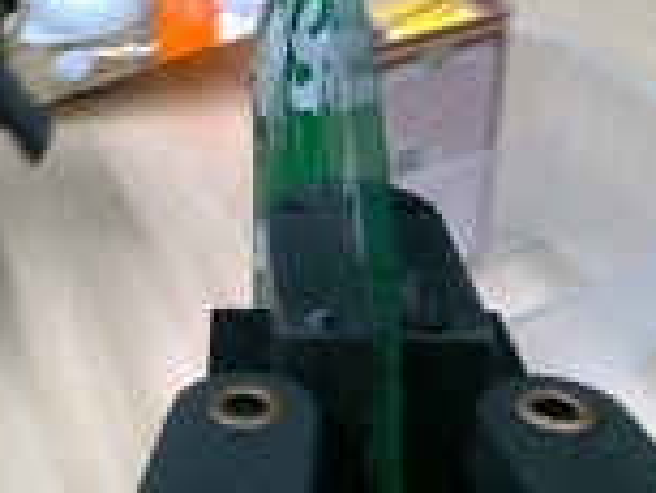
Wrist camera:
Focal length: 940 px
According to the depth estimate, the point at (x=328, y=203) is 10.4 centimeters from the camera.
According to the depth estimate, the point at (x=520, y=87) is 40.0 centimeters from the camera.
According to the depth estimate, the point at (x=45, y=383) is 37.0 centimeters from the camera.
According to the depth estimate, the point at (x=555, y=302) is 31.1 centimeters from the camera.
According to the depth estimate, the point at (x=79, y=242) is 43.4 centimeters from the camera.
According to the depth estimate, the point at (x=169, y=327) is 39.2 centimeters from the camera.
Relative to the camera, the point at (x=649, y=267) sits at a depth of 33.3 centimeters.
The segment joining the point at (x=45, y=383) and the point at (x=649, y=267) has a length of 23.2 centimeters.
